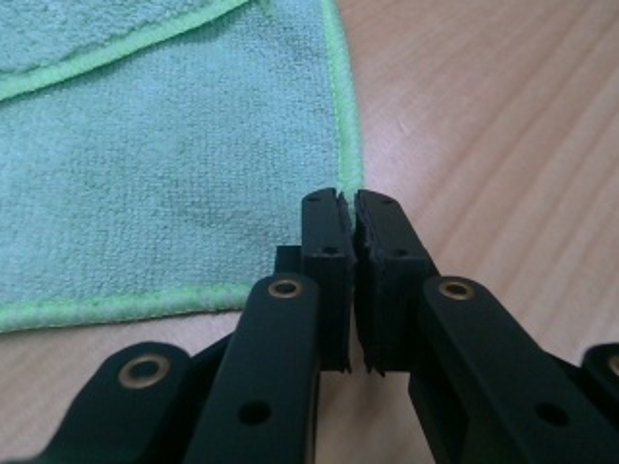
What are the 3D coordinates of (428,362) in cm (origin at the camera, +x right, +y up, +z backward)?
(2.1, -2.3, -7.4)

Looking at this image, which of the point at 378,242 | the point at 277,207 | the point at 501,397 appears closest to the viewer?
the point at 501,397

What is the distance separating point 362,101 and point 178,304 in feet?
0.277

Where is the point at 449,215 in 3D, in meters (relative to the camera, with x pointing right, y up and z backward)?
(0.041, 0.005, -0.121)

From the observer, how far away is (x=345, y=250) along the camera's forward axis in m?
0.079

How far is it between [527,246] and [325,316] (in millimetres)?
73

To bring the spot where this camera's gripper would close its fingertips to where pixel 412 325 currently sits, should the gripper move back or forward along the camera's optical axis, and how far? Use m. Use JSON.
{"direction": "back", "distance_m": 0.036}

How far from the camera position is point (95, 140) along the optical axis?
109 mm

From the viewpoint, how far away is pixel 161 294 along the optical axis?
0.311ft

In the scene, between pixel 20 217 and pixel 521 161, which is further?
pixel 521 161

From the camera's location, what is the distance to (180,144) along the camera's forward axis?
0.362 ft

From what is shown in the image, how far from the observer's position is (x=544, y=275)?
11.5cm

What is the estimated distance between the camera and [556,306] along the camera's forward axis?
11.2 centimetres

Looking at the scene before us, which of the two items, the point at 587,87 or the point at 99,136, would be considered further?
the point at 587,87

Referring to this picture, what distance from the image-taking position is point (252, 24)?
0.135 m

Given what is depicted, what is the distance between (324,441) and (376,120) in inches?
3.66

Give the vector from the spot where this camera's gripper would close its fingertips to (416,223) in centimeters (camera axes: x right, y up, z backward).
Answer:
(1.8, 1.0, -0.6)

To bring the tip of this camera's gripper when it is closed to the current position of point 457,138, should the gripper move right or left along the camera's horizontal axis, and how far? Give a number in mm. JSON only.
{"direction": "right", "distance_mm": 35}

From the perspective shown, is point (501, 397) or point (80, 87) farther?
point (80, 87)

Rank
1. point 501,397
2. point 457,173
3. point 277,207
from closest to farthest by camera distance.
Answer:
point 501,397 < point 277,207 < point 457,173

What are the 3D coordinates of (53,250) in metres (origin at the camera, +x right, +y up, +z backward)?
(-0.059, -0.004, -0.097)

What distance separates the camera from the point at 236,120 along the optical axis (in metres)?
0.115

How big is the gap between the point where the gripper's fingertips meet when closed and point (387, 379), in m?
0.032

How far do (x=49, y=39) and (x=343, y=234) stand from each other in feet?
0.345

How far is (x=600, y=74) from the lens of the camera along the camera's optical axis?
0.485 feet

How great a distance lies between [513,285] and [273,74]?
0.297 feet

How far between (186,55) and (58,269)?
7.1 cm
